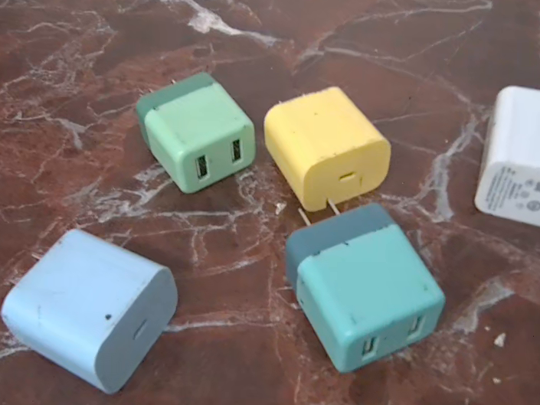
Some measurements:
**If I drew a straight line from point 459,96 to point 502,186, how long would it be in metres?**
About 0.083 meters

**What's the depth of point 175,121 in this frame in metres?**
About 0.237 meters

**Seen from the camera, which is farther off, point 459,96 or point 132,356?**
Point 459,96

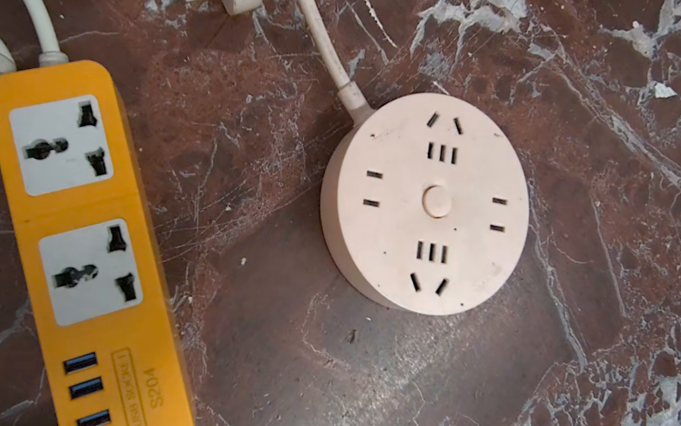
**If I drew a straight line from point 395,39 to point 177,397, how long would it be in metres?**
About 0.204 meters

**What's the depth of point 600,111 in this frame in metres?**
About 0.296 meters

**Seen from the camera, which is farther off, point 546,406 or point 177,397?**
Point 546,406

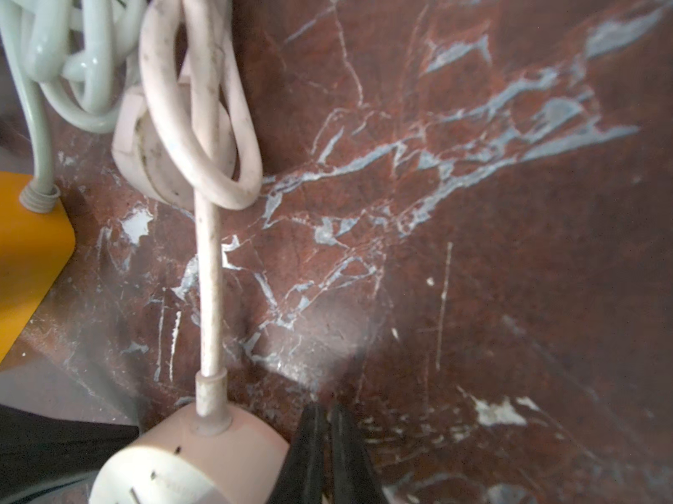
**If I drew a straight line from point 225,375 to point 560,25, how long would it be in metres?**
About 0.134 meters

**What's the depth of point 560,25 in this frame in metres?**
About 0.071 meters

**Seen from the camera, which is farther off, point 589,250 or point 225,375?**
Point 225,375

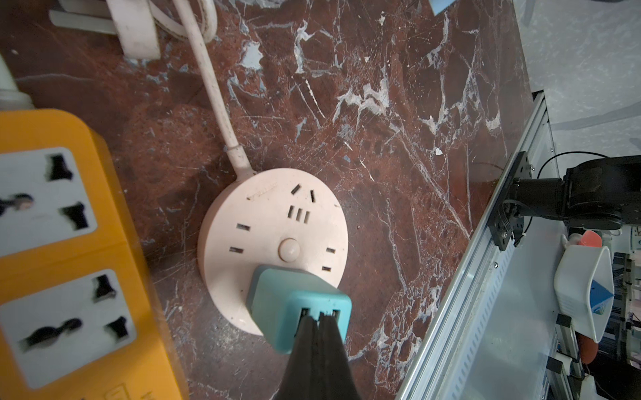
**If I drew a straight line from point 497,338 to point 140,293, how long would it be in metres?**
About 0.525 meters

**What's the depth of point 140,293 in this frame in metres?**
About 0.104 meters

**Seen from the camera, which is farther off, point 215,312 or point 497,338?**
Point 497,338

